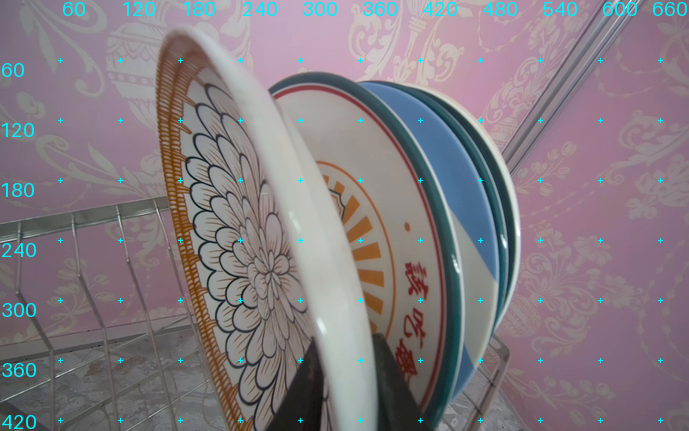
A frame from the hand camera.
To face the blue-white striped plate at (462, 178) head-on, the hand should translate 2 inches right and 2 inches up.
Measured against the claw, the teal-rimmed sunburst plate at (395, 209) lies right.
